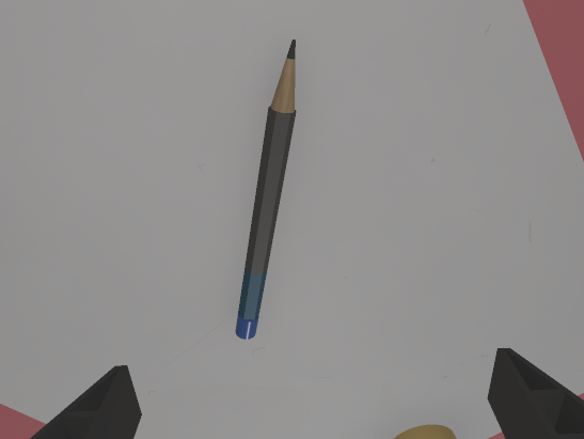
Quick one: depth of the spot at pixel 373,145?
0.168 m
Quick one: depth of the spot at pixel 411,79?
0.155 m
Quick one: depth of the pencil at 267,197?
0.166 m
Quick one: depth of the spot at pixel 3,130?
0.152 m
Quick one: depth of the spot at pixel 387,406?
0.265 m
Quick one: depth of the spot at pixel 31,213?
0.170 m
